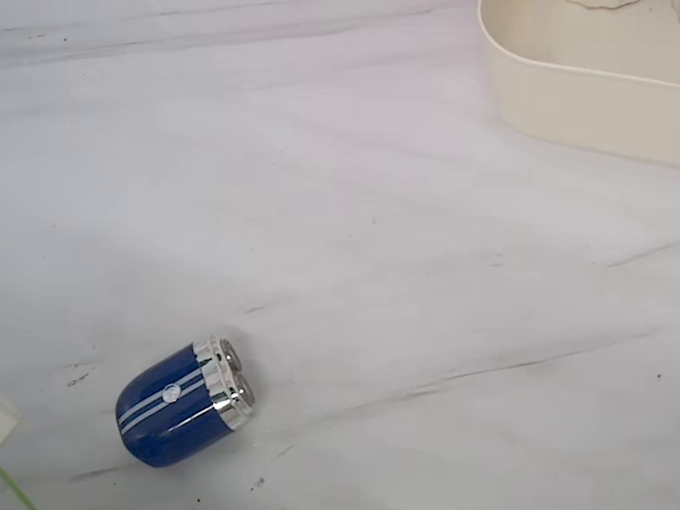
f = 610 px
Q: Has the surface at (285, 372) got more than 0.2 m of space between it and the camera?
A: Yes.
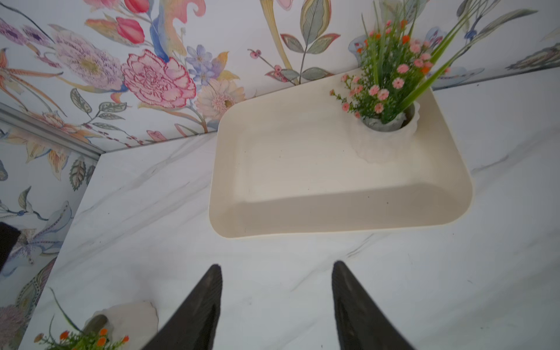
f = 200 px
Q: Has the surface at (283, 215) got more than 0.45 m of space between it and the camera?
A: No.
